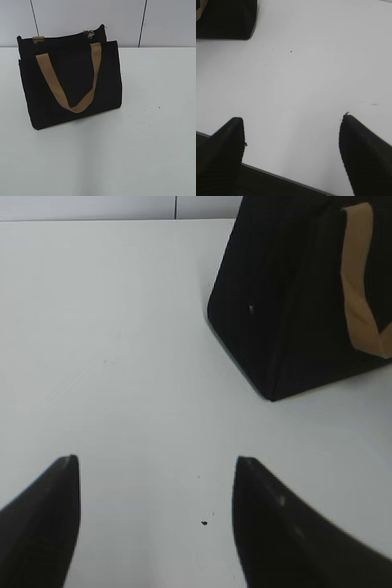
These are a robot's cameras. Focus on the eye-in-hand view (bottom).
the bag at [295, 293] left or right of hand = right
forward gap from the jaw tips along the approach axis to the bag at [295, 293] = 0.20 m
